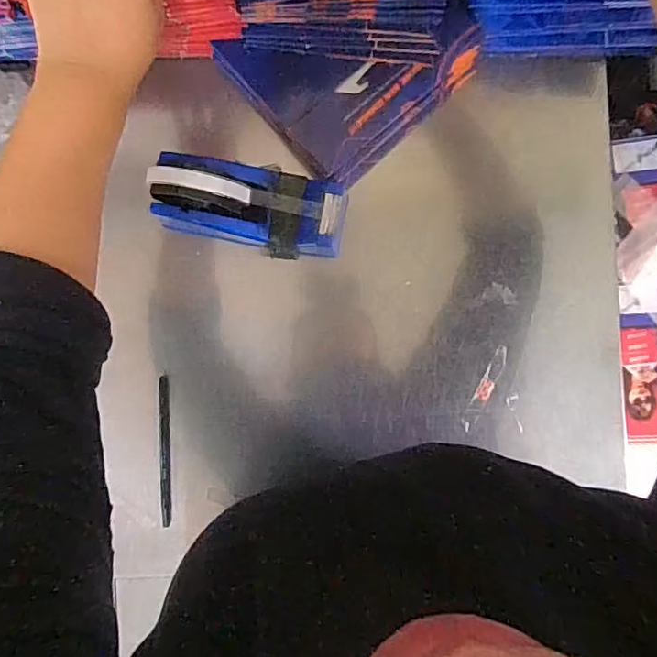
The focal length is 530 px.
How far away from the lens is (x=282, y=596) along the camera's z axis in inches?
13.43

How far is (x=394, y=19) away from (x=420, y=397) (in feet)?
1.060

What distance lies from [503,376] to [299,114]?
294 mm

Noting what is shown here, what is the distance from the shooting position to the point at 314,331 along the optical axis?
95.4 centimetres

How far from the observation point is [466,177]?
0.691 meters

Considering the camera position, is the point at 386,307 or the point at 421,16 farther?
the point at 386,307

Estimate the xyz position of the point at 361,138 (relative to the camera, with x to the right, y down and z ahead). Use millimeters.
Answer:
(27, -159, 433)

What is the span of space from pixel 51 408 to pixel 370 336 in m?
0.719

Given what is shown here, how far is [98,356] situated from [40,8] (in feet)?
0.679

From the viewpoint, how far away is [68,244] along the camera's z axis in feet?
0.936

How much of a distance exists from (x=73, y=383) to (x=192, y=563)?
13.7 centimetres

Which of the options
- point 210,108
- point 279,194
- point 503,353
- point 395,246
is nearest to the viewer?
point 279,194

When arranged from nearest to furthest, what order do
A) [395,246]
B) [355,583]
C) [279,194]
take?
[355,583] < [279,194] < [395,246]

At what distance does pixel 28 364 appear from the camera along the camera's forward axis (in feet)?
0.897

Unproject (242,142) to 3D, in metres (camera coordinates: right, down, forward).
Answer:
(-0.106, -0.227, 0.622)

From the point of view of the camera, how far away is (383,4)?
40.6 cm

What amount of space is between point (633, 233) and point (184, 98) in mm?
537

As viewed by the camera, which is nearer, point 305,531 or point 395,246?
point 305,531

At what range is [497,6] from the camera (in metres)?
0.426

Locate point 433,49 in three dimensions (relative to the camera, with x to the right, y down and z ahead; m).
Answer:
(0.086, -0.230, 0.425)

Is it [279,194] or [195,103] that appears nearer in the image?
[279,194]

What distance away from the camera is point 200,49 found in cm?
44.5

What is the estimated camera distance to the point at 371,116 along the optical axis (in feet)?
1.402
